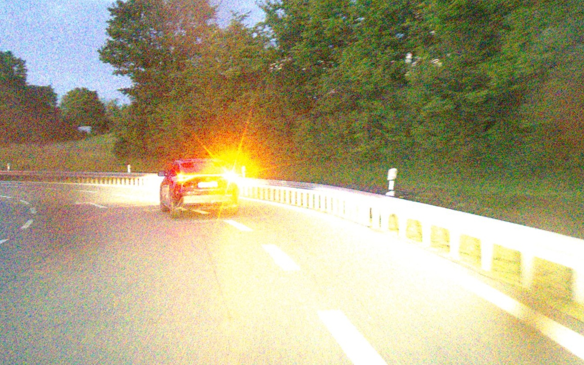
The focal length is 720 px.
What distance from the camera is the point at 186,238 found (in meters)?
15.4

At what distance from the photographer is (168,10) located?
51006mm

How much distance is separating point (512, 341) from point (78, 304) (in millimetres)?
4854

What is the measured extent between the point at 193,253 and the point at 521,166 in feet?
28.7

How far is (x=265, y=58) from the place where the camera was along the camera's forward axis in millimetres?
34780

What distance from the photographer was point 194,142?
144 ft

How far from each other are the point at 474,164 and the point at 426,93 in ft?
9.62

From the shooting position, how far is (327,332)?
6803 mm

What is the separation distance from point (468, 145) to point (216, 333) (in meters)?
14.2

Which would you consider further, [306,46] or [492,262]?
[306,46]

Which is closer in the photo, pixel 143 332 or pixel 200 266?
pixel 143 332

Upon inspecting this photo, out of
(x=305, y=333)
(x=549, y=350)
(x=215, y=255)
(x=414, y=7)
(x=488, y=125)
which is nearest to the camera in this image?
(x=549, y=350)

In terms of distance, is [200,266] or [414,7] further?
[414,7]

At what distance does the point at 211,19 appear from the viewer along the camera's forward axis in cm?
5107

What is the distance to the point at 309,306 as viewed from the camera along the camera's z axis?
786cm

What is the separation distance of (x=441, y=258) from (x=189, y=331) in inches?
214

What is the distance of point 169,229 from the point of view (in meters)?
17.9

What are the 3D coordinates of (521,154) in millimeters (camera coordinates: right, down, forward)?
(5742, -676, 17671)

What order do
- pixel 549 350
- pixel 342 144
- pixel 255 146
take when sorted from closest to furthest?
pixel 549 350 → pixel 342 144 → pixel 255 146

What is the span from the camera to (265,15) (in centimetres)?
3647

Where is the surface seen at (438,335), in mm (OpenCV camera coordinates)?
(1332, 1328, 6509)

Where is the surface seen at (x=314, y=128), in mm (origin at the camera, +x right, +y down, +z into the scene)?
(1062, -2393, 33193)

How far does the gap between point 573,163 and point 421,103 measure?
7.20 metres
